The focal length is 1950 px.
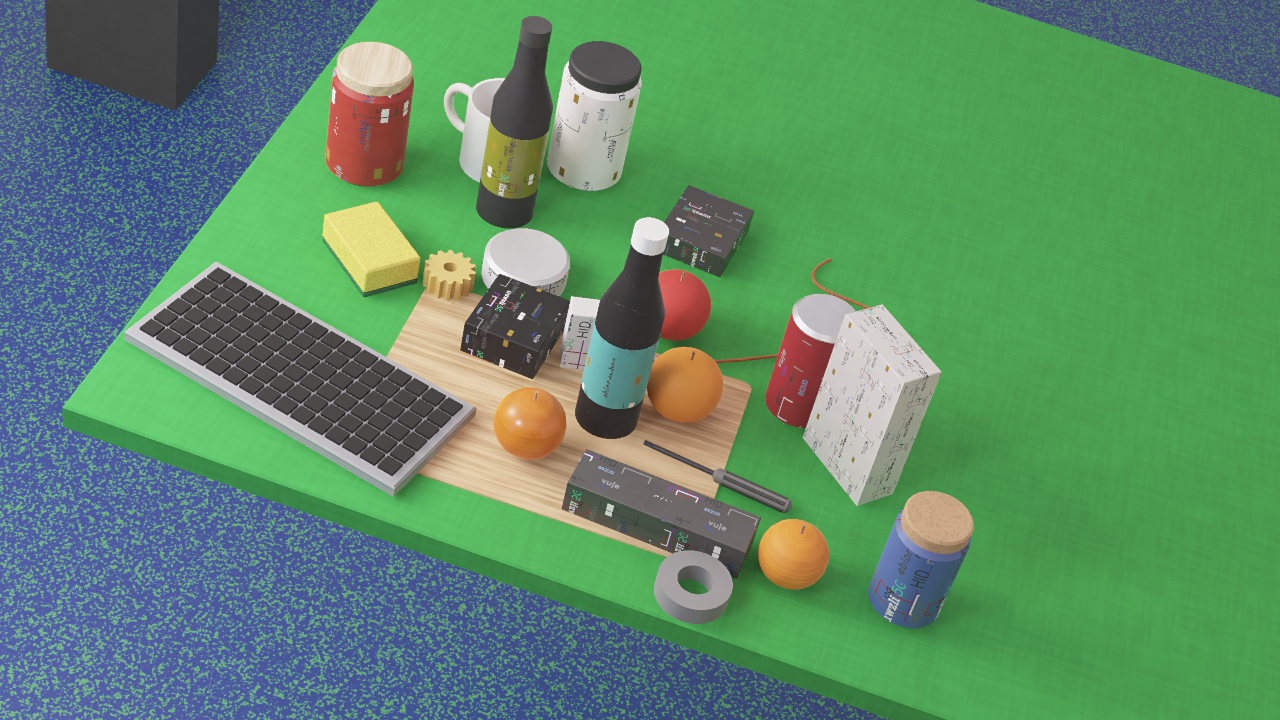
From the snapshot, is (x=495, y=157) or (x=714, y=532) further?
(x=495, y=157)

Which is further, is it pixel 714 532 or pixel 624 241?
pixel 624 241

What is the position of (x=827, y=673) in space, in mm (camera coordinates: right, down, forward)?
(159, 266, 1659)

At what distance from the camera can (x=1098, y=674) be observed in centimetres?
171.4

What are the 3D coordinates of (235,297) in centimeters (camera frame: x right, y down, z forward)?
(-37.9, -5.9, 183.1)

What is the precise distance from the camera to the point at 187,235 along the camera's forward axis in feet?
10.139

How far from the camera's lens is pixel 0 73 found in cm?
329.6

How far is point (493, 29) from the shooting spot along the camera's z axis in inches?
88.78

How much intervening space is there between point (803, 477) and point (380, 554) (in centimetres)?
102.3

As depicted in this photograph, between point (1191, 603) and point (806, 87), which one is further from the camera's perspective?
point (806, 87)

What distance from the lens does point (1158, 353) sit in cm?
205.0

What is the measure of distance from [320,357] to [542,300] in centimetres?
22.2

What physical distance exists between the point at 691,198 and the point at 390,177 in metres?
0.314

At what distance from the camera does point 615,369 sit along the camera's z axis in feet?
5.740

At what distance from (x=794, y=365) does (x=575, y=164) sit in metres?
0.372

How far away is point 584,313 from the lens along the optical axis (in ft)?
5.984

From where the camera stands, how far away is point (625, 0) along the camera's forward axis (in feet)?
7.707

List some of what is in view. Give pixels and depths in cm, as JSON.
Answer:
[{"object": "screwdriver", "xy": [734, 482], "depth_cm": 178.1}, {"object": "gear", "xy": [449, 275], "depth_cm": 189.9}]
